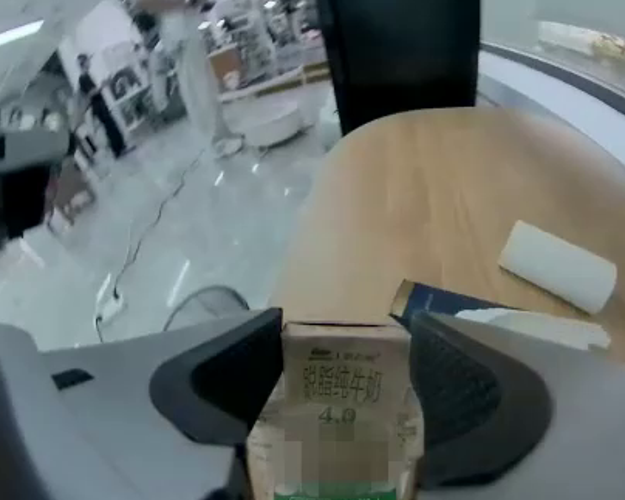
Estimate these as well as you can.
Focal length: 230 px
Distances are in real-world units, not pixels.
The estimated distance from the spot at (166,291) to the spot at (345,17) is 1161 mm.
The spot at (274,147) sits 1516 mm from the camera.
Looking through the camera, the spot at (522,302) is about 158 mm away.
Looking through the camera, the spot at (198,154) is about 1917 mm away.
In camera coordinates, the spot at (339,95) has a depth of 527 mm.
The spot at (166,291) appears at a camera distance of 974 mm.
